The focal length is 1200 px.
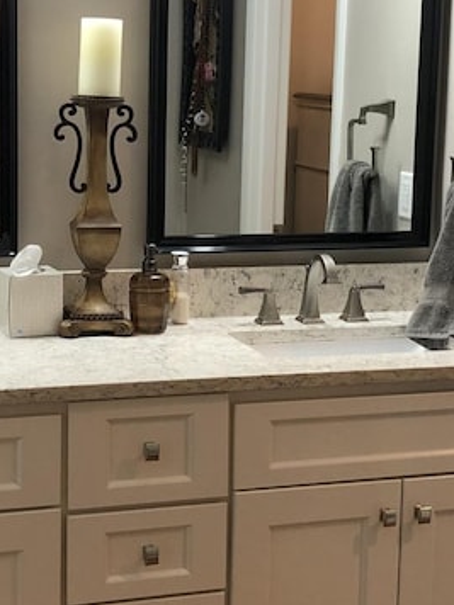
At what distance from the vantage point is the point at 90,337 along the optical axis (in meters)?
2.45

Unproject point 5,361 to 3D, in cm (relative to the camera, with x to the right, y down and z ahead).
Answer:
(-41, 11, 224)

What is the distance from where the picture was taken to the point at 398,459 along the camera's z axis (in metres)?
2.33

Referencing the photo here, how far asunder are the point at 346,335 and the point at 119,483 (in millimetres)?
713

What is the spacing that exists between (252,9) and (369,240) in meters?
0.60

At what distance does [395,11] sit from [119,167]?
730mm

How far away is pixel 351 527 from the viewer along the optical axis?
2325 mm

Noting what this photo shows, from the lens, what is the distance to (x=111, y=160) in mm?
2592

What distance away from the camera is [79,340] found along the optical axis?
242 centimetres

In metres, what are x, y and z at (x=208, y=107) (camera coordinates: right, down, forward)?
(-0.04, -0.42, 2.60)

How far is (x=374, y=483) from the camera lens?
2.32 meters

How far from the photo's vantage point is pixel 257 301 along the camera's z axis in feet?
8.93

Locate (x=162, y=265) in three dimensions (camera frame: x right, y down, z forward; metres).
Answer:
(-0.14, -0.08, 2.65)

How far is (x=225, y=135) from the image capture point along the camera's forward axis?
8.60ft

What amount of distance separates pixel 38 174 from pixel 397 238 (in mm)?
853

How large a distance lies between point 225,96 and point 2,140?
0.49 meters

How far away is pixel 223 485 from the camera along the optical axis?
2.21m

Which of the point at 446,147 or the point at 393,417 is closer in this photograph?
the point at 393,417

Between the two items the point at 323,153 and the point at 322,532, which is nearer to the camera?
the point at 322,532

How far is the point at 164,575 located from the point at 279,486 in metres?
0.27
